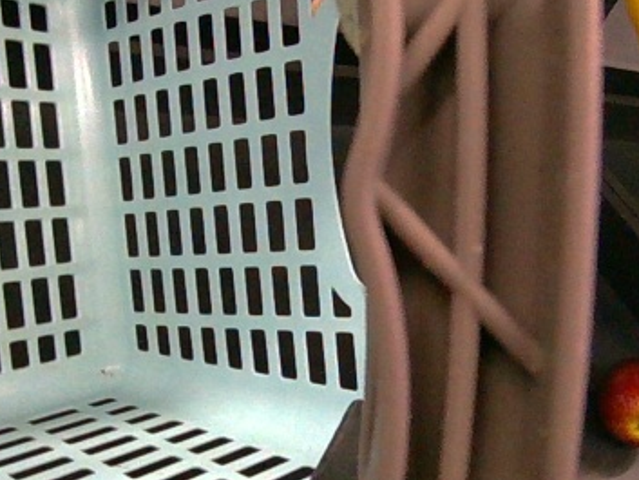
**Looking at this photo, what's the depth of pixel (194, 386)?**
The camera is 318 mm from pixel (194, 386).

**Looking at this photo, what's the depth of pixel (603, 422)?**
The camera is 691 mm from pixel (603, 422).

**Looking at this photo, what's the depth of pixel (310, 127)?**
The camera is 274 mm from pixel (310, 127).

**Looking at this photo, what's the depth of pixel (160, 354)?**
The camera is 334 mm from pixel (160, 354).

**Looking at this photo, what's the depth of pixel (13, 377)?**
The camera is 308 mm from pixel (13, 377).

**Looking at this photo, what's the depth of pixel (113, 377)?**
The camera is 336 mm from pixel (113, 377).

